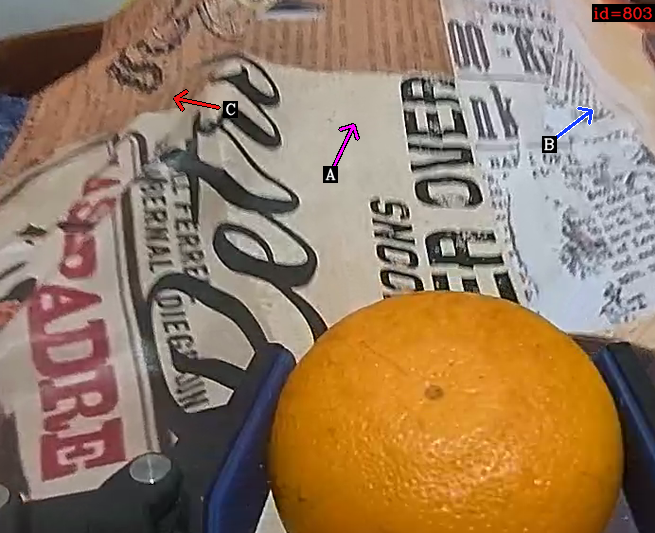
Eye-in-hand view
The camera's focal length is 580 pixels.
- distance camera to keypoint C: 42 cm
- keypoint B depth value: 39 cm
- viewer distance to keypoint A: 37 cm
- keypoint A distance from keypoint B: 18 cm
